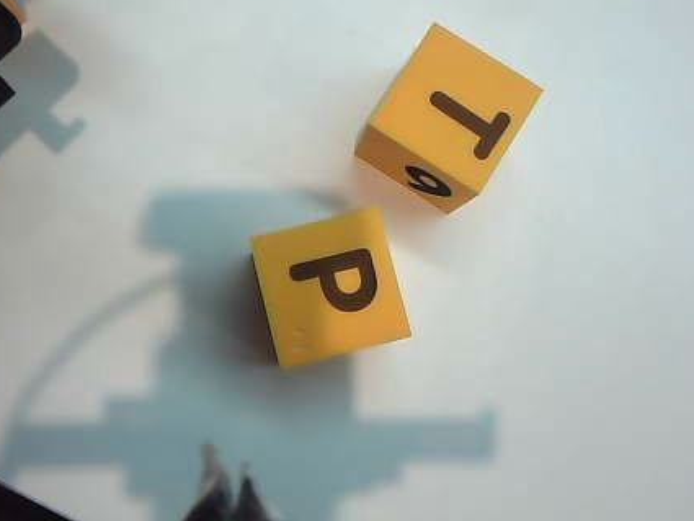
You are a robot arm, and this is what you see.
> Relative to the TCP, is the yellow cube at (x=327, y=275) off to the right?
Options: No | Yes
Yes
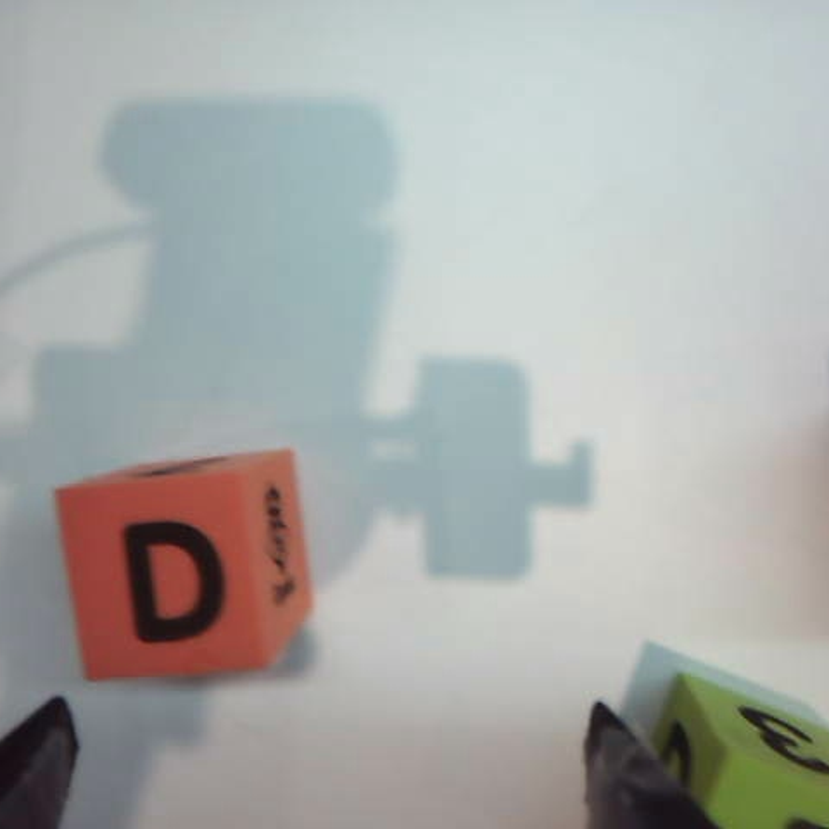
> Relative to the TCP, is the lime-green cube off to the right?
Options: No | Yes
Yes
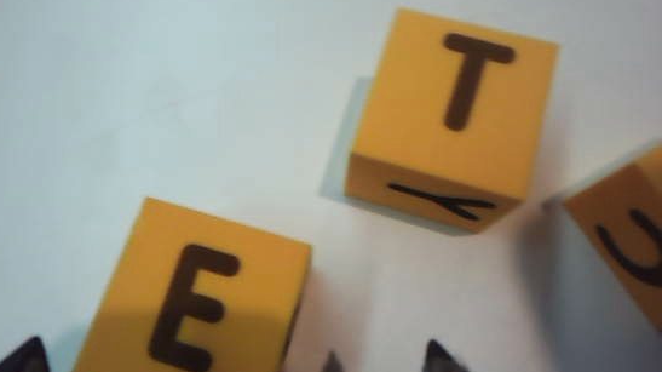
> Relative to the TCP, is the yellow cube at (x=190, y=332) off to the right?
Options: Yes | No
No
